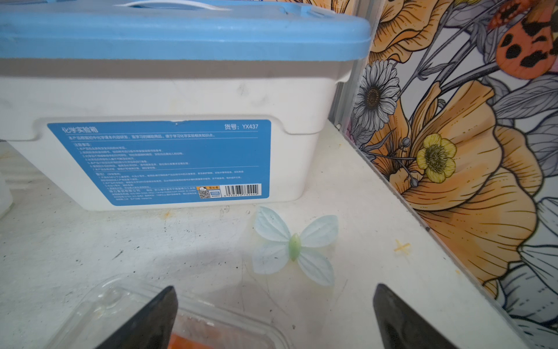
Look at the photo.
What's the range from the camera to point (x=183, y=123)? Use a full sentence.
The z-distance from the camera to point (x=183, y=123) is 166 millimeters.

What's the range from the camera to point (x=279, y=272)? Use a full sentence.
The z-distance from the camera to point (x=279, y=272) is 204 millimeters.

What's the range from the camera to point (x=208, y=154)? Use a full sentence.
The z-distance from the camera to point (x=208, y=154) is 194 millimeters.

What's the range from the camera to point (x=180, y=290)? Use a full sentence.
The z-distance from the camera to point (x=180, y=290) is 185 millimeters.

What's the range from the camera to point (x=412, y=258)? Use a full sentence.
The z-distance from the camera to point (x=412, y=258) is 232 millimeters.

